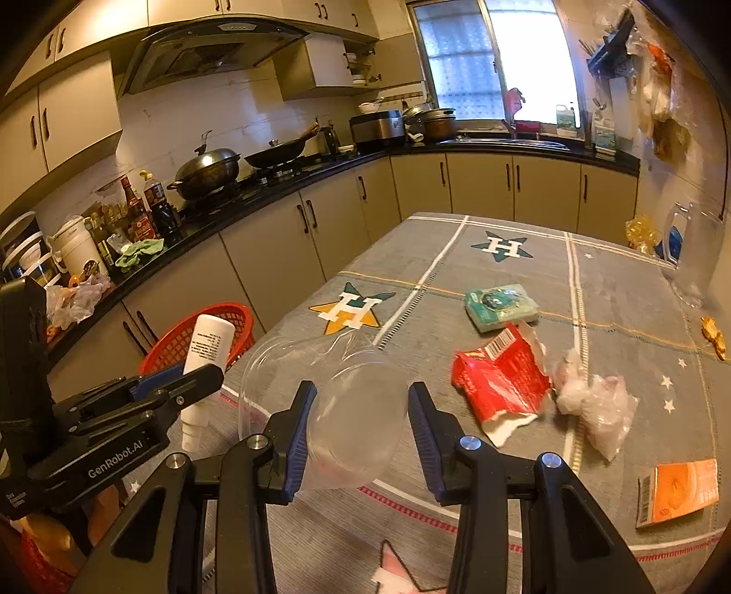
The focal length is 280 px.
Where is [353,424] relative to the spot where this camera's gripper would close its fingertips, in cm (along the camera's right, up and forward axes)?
(-0.4, -1.5, -0.4)

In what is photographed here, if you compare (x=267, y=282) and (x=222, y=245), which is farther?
(x=267, y=282)

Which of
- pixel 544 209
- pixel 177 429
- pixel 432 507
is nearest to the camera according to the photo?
pixel 432 507

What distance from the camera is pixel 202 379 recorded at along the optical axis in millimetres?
150

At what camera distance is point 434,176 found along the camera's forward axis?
4.589ft

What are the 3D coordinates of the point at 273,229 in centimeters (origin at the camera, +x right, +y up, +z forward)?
(-32.7, 32.4, 98.6)

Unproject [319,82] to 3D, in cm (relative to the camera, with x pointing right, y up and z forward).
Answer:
(-23.5, 134.0, 117.9)

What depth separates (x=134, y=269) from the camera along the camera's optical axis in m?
0.628

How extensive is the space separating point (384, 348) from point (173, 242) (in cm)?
78.9

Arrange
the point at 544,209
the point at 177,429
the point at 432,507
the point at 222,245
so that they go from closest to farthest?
the point at 432,507
the point at 177,429
the point at 222,245
the point at 544,209

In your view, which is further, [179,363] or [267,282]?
[267,282]

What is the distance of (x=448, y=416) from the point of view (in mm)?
92

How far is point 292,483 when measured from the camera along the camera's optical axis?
0.069 meters

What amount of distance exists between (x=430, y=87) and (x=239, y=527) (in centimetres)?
230.6

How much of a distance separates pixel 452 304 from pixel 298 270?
3.001 feet

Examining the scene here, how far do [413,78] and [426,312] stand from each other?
206.5cm

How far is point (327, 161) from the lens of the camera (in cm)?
134.3

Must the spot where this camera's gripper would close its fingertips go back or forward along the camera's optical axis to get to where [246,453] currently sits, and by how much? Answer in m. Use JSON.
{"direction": "back", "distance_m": 0.058}

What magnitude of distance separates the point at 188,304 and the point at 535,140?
191.8 centimetres

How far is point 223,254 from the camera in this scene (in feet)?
2.752

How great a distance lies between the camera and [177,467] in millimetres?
61

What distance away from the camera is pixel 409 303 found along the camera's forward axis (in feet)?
1.100

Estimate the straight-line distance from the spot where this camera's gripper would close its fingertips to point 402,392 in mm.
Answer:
20

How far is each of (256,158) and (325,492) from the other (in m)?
1.388

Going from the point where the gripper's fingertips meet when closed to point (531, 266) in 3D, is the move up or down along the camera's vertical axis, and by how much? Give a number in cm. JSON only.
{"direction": "up", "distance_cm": 10.8}

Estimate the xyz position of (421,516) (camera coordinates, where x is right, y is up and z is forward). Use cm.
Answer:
(4.1, -13.5, 15.0)

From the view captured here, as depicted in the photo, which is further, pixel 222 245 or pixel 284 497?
pixel 222 245
